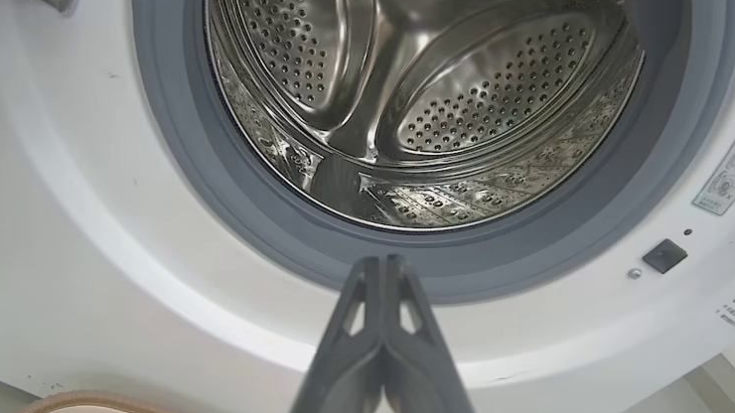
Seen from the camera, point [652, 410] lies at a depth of 111.5 cm.
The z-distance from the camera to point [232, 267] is 38.1 cm.
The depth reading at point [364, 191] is 69.9 cm.
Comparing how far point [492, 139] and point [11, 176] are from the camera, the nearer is point [11, 176].
